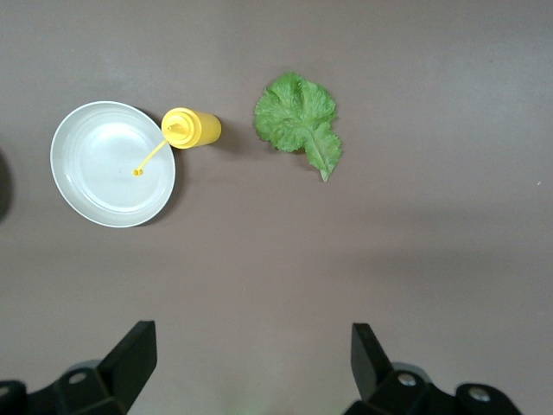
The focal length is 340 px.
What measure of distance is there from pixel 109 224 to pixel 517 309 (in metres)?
0.715

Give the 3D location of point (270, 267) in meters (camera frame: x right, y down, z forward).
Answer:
(-0.014, 0.101, 0.579)

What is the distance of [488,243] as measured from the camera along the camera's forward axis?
0.557m

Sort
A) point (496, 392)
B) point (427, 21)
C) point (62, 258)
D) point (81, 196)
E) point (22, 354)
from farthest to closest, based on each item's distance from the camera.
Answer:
1. point (22, 354)
2. point (62, 258)
3. point (81, 196)
4. point (427, 21)
5. point (496, 392)

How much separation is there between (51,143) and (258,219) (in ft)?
1.188

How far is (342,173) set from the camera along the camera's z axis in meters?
0.540

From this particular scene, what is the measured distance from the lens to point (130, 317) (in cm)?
61.0

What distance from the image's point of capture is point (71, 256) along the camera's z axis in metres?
0.587

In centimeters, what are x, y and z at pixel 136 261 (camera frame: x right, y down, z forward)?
(-25.0, 9.2, 58.5)

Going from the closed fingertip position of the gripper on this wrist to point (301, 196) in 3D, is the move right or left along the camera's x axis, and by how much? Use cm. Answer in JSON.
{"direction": "right", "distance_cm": 4.9}

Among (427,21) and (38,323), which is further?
(38,323)

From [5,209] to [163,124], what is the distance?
0.400 m

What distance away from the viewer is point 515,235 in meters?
0.553

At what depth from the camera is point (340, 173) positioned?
54.0 cm

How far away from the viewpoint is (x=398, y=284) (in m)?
0.578

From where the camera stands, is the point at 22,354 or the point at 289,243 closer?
the point at 289,243

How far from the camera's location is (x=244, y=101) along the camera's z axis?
0.519m

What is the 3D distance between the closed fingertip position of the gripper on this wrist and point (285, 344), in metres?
0.488

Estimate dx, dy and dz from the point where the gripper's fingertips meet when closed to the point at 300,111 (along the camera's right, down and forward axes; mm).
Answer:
(44, -209, 345)

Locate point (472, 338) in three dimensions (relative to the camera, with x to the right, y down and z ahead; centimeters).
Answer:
(34.9, 23.4, 59.8)

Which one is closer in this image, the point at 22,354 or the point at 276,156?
the point at 276,156

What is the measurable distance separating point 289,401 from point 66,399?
0.636 meters

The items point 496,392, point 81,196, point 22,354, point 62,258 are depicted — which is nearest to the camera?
point 496,392

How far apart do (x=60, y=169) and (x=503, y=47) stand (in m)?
0.706

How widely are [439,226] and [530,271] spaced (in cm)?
18.2

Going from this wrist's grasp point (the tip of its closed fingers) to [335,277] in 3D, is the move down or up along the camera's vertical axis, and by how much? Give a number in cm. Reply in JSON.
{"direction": "down", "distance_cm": 6.0}

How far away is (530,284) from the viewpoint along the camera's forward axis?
1.874ft
